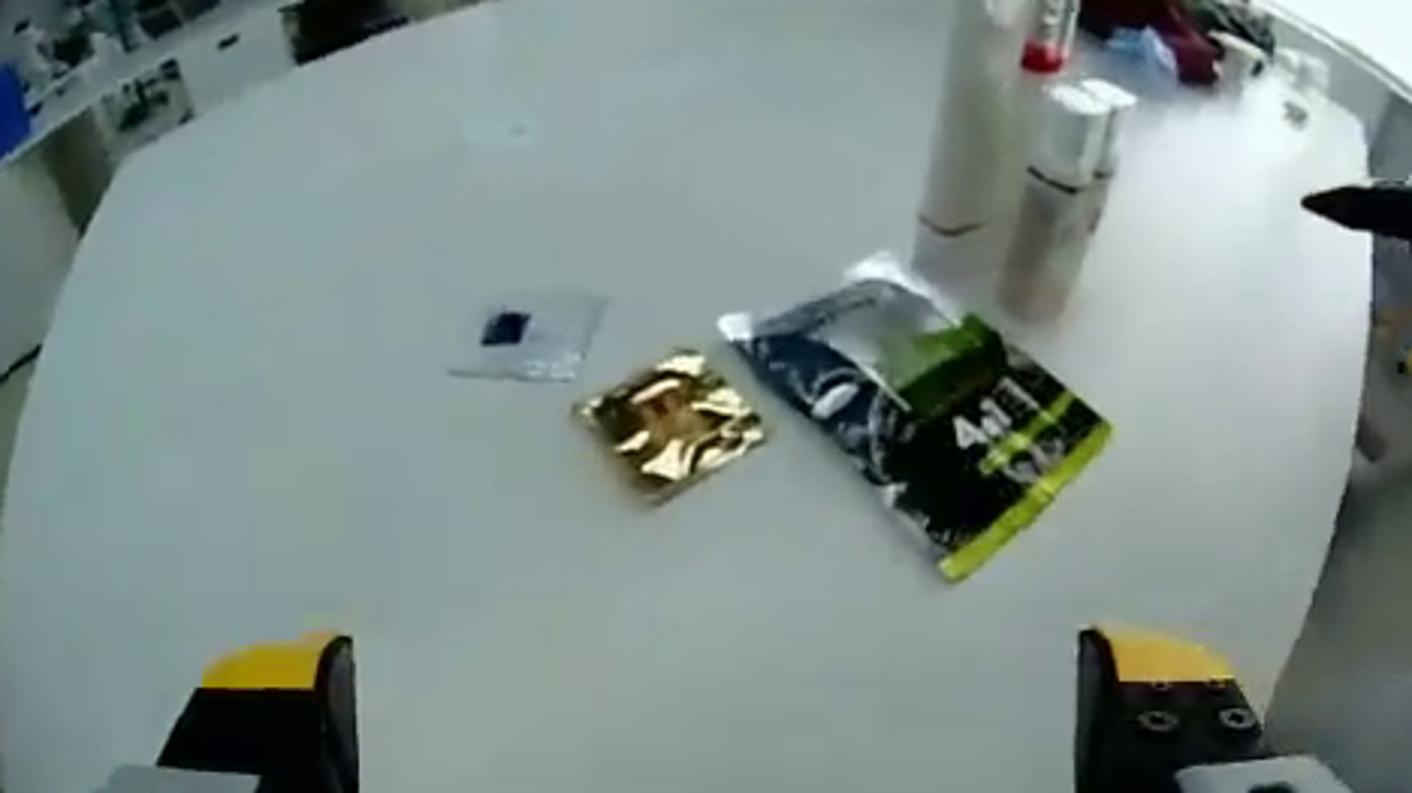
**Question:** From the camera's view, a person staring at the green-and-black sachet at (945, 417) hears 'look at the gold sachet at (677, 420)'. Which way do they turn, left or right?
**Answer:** Left.

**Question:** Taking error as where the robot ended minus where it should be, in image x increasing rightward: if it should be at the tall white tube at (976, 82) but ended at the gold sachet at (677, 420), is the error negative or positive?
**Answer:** Negative.

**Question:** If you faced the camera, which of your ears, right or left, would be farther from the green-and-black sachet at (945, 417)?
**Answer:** Right.

